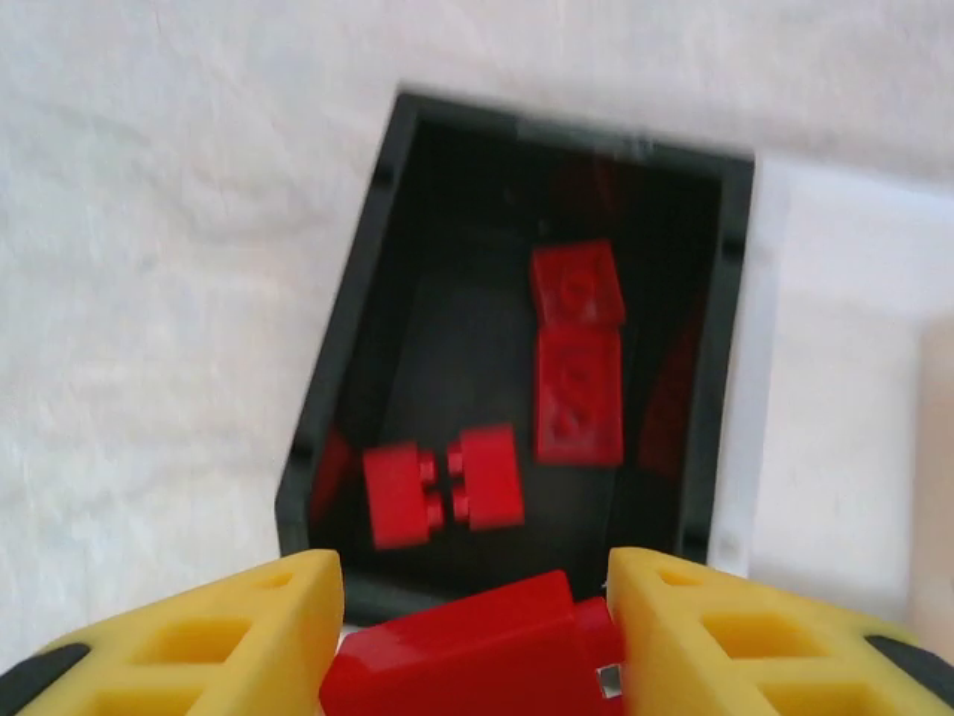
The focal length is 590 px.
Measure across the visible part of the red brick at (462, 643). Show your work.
Real span ≈ 3.9 cm
Edge pixels: (343, 643), (620, 643)
Span in pixels = 620 − 343 = 277 px
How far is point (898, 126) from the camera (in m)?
0.278
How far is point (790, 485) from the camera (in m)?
0.239
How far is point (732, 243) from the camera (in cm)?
18.1
